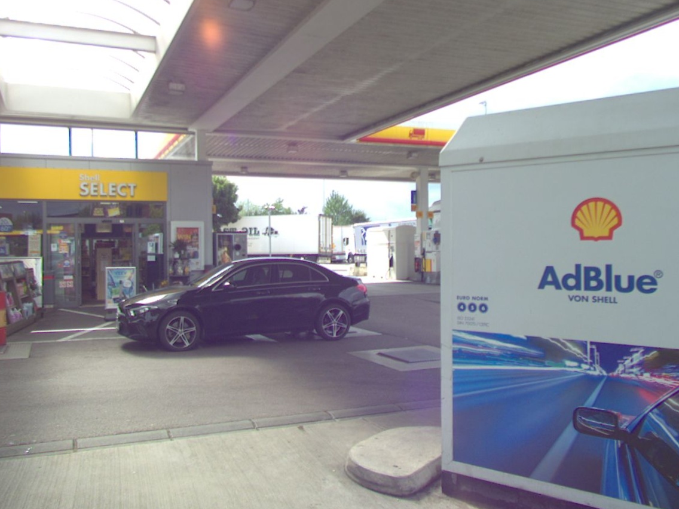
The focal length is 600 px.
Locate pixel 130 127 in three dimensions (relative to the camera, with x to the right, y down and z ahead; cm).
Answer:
(-598, -352, 1652)

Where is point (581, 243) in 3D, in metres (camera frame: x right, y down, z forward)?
(1.30, -0.06, 3.34)

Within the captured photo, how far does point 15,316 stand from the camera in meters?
11.4

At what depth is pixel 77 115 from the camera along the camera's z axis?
14970 millimetres

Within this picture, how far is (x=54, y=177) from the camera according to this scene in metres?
15.2

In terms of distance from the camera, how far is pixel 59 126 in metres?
15.6

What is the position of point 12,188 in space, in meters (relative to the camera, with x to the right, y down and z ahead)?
(-8.49, -1.66, 14.80)

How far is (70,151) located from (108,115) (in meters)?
1.63

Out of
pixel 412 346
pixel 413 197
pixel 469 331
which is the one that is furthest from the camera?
pixel 413 197

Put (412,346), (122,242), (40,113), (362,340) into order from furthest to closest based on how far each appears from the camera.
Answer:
(122,242), (40,113), (362,340), (412,346)

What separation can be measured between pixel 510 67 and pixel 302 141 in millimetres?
15888

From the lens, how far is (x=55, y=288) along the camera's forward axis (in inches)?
617

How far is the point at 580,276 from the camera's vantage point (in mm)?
3340

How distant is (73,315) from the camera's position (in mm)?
14148

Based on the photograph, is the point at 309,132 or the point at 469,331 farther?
the point at 309,132

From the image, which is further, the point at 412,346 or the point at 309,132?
the point at 309,132

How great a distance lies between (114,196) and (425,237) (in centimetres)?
1410

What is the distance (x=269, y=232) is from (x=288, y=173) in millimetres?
15858

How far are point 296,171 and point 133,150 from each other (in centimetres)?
1157

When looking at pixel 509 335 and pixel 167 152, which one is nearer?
pixel 509 335

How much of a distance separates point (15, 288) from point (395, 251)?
1831 cm

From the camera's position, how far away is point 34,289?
13262 mm

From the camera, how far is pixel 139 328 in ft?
30.1
